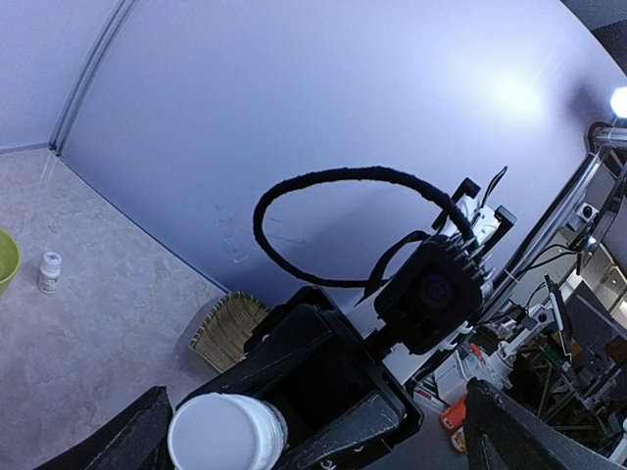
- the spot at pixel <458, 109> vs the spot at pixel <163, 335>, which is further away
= spot at pixel <458, 109>
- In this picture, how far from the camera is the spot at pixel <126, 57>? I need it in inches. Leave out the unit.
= 24.1
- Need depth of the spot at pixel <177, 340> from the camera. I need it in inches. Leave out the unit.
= 18.2
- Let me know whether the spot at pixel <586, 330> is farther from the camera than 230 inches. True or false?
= false
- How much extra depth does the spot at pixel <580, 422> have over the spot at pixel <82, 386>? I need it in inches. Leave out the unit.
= 79.1
